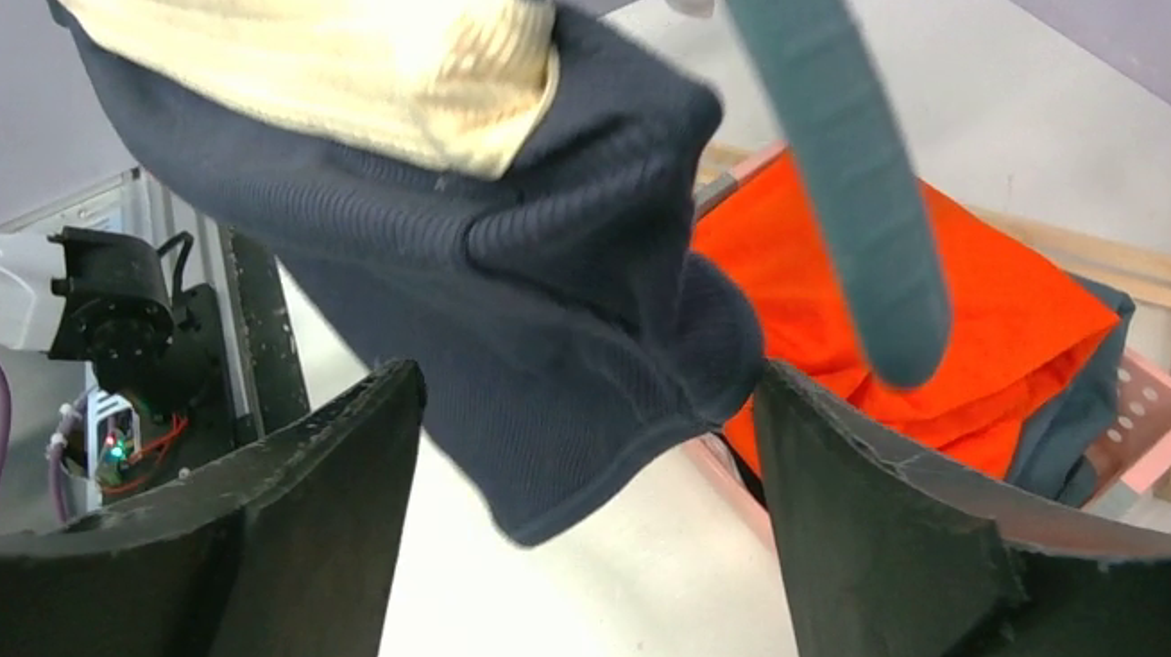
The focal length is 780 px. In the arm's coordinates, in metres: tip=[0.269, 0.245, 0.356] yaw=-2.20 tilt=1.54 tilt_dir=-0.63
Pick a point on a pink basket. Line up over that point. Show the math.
Pink basket: pixel (1157, 430)
Where the gripper would land: (584, 372)
Error right in the image ≈ 0.250 m
Error up in the image ≈ 0.103 m, after correcting for the viewing angle (in raw pixels, the point is below the landing spot)
Image right, in the arm's axes = (cos(yaw), sin(yaw)) = (cos(-2.20), sin(-2.20)) = (-0.589, -0.808)
Image up, in the arm's axes = (-sin(yaw), cos(yaw)) = (0.808, -0.589)
Move = error right × image right + error up × image up = 0.250 × (-0.589, -0.808) + 0.103 × (0.808, -0.589) = (-0.064, -0.263) m
New position = tip + move = (0.269, 0.245) + (-0.064, -0.263) = (0.205, -0.018) m
Length of the move = √((-0.064)² + (-0.263)²) = 0.271 m
Lined up before moving (within 0.02 m)? 0.271 ≥ 0.02, so no
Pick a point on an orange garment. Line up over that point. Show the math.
Orange garment: pixel (1030, 326)
Where the gripper would land: (584, 372)
Error right in the image ≈ 0.189 m
Error up in the image ≈ 0.144 m
Image right, in the arm's axes = (cos(yaw), sin(yaw)) = (cos(-2.20), sin(-2.20)) = (-0.589, -0.808)
Image up, in the arm's axes = (-sin(yaw), cos(yaw)) = (0.808, -0.589)
Move = error right × image right + error up × image up = 0.189 × (-0.589, -0.808) + 0.144 × (0.808, -0.589) = (0.005, -0.238) m
New position = tip + move = (0.269, 0.245) + (0.005, -0.238) = (0.274, 0.007) m
Length of the move = √(0.005² + (-0.238)²) = 0.238 m
Lined up before moving (within 0.02 m)? 0.238 ≥ 0.02, so no
